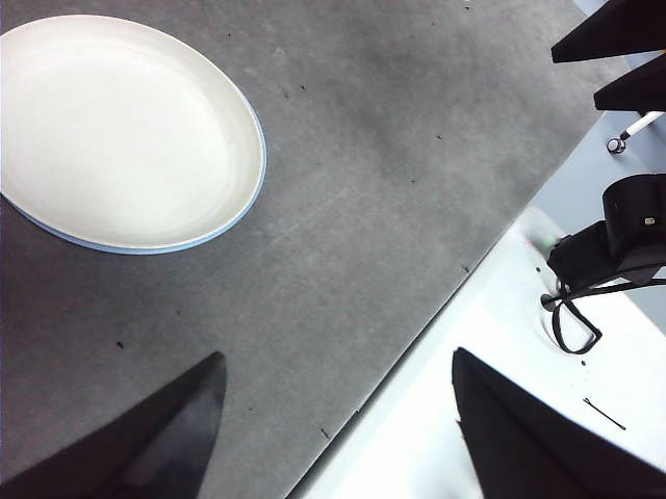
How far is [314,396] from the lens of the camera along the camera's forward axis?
35.9 cm

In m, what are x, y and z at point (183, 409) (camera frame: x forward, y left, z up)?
(0.094, 0.031, -0.032)

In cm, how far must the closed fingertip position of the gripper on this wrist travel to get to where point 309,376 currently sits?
25.1

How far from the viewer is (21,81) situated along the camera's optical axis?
34.8 centimetres

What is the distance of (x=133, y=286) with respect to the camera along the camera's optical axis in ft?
1.102

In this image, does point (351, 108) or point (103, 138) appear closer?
point (103, 138)

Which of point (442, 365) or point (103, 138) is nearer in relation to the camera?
point (103, 138)

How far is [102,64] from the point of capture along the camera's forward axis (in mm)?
385

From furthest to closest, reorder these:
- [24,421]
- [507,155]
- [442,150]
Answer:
1. [507,155]
2. [442,150]
3. [24,421]

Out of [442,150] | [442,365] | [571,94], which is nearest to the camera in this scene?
[442,365]

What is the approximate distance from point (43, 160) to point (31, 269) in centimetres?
8.0

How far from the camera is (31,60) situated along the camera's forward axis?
0.355 metres

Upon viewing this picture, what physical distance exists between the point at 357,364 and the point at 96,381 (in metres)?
0.188

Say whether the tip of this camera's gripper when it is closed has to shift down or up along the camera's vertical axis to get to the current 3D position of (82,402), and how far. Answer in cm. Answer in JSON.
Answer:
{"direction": "down", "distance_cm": 6.6}

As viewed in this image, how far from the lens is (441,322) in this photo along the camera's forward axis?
436 mm

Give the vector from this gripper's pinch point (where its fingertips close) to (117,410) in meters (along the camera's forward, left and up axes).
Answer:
(0.179, 0.143, -0.072)

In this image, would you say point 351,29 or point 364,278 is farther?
point 351,29

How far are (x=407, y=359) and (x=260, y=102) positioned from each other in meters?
0.272

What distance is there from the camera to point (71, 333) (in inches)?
12.10

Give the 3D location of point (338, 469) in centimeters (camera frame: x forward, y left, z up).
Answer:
(34.6, 0.2, -16.0)

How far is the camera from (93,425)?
0.961 ft

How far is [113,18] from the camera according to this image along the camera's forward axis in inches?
16.57

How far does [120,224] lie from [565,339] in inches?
17.16

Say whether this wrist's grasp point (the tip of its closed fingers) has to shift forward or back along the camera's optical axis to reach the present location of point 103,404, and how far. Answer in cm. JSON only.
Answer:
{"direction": "forward", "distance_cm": 17.6}

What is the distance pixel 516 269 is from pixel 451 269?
0.086 metres

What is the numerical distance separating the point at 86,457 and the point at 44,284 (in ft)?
0.927

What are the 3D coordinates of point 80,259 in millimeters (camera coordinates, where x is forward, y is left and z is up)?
(328, 180, -6)
